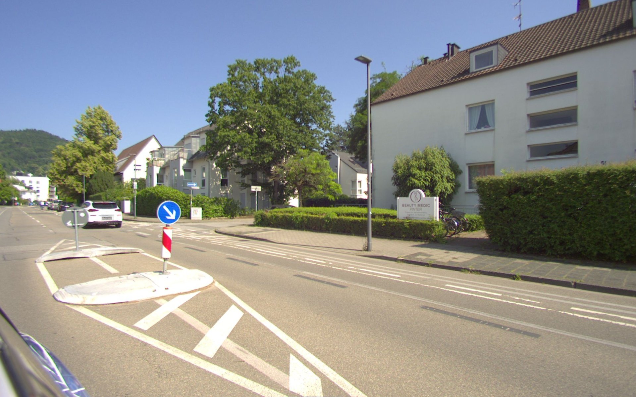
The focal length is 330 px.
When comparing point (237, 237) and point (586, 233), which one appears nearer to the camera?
point (586, 233)

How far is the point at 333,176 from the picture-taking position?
21236mm

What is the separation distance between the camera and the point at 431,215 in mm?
12046

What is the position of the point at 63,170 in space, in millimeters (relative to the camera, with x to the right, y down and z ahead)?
(-45417, -4721, 60061)

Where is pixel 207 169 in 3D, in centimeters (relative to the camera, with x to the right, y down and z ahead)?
(-1134, -293, 3539)

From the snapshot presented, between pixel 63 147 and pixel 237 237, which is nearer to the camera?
pixel 237 237

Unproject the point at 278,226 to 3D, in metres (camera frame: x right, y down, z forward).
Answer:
(-1.86, 1.51, 17.87)

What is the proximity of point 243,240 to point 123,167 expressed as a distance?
65.3m

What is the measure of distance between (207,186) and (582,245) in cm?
3259

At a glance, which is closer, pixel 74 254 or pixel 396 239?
pixel 74 254

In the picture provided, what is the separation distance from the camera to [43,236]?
12.7m

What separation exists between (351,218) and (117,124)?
6633 centimetres

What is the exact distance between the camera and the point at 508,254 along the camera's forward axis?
28.0 feet

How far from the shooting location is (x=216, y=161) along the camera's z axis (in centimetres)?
3213

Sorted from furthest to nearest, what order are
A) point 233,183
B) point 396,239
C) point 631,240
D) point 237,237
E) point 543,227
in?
point 233,183 > point 237,237 > point 396,239 > point 543,227 > point 631,240

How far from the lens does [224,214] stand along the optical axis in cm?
2928

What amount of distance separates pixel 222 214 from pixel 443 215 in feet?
70.9

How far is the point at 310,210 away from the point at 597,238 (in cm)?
1145

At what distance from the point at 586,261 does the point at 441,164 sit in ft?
27.7

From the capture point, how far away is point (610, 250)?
8.18 metres

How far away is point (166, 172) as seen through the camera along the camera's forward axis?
147ft

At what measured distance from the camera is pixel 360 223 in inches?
558

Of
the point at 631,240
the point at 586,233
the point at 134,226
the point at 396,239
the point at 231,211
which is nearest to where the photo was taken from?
the point at 631,240
